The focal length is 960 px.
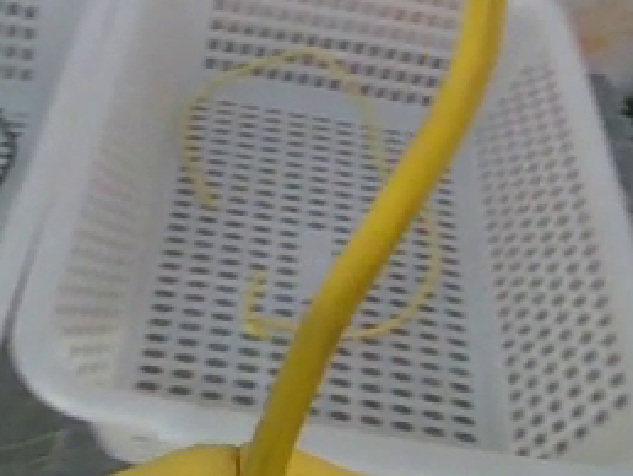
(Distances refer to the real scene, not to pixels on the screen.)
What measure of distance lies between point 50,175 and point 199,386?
132 mm

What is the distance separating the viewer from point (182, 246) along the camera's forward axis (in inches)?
21.05

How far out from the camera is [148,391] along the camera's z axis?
472 mm

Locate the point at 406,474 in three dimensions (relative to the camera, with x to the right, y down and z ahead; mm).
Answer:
(31, 84, 360)

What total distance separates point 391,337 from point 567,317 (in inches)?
3.67

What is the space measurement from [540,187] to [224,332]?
0.620 feet

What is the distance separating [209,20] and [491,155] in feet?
0.646

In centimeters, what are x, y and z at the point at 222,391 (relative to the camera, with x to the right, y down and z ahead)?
(-4.7, 7.4, 48.0)

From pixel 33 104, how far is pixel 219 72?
0.403 feet

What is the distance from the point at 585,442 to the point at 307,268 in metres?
0.177

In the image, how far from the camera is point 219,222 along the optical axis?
551 millimetres

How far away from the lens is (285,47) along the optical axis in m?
0.615

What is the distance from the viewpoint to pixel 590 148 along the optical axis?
0.508m

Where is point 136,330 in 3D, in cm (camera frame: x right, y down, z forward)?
(-9.2, 4.6, 49.1)

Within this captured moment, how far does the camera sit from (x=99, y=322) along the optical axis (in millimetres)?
444

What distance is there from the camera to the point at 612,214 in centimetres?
47.5

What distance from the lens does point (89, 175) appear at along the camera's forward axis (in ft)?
1.388

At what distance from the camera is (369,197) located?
0.589 m
